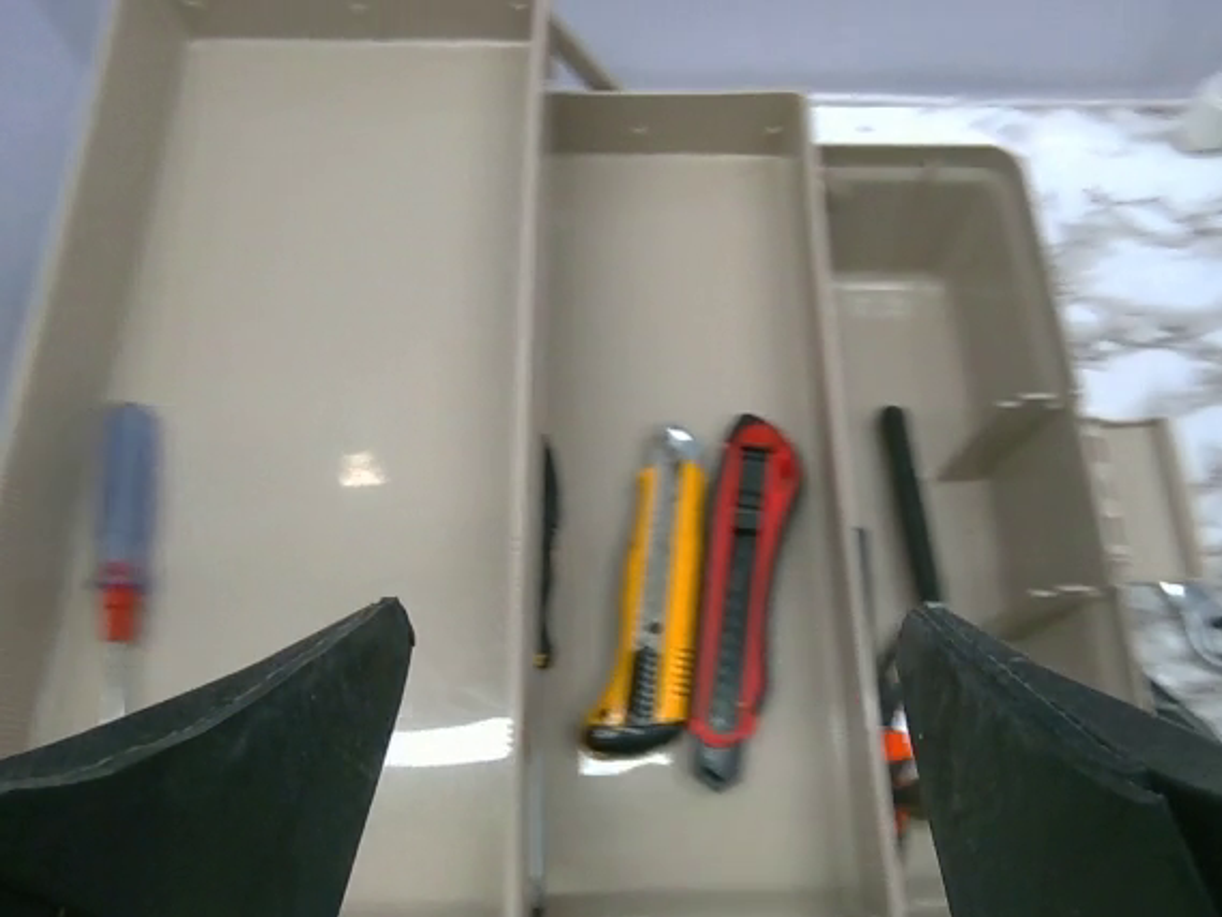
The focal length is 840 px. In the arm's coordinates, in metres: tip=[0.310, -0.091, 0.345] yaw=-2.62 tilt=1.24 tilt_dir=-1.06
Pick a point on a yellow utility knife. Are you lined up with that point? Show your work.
Yellow utility knife: at (641, 709)
Where the gripper would land if lowered straight down: (663, 747)
Gap right in the image ≈ -0.008 m
Gap up in the image ≈ 0.014 m
Image right, in the arm's axes = (cos(yaw), sin(yaw)) = (cos(-2.62), sin(-2.62)) = (-0.867, -0.498)
Image up, in the arm's axes = (-sin(yaw), cos(yaw)) = (0.498, -0.867)
Move = gap right * image right + gap up * image up = -0.008 * (-0.867, -0.498) + 0.014 * (0.498, -0.867) = (0.014, -0.008) m
Goal = tip + move = (0.310, -0.091) + (0.014, -0.008) = (0.324, -0.099) m
Length of the move = sqrt(0.014^2 + (-0.008)^2) = 0.016 m
Lined up (within 0.02 m)? 0.016 < 0.02, so yes
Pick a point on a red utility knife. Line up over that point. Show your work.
Red utility knife: at (757, 484)
Where the gripper would land if lowered straight down: (663, 747)
Gap right in the image ≈ 0.039 m
Gap up in the image ≈ 0.109 m
Image right, in the arm's axes = (cos(yaw), sin(yaw)) = (cos(-2.62), sin(-2.62)) = (-0.867, -0.498)
Image up, in the arm's axes = (-sin(yaw), cos(yaw)) = (0.498, -0.867)
Move = gap right * image right + gap up * image up = 0.039 * (-0.867, -0.498) + 0.109 * (0.498, -0.867) = (0.020, -0.114) m
Goal = tip + move = (0.310, -0.091) + (0.020, -0.114) = (0.330, -0.205) m
Length of the move = sqrt(0.020^2 + (-0.114)^2) = 0.116 m
Lined up before the move (within 0.02 m)? 0.116 >= 0.02, so no
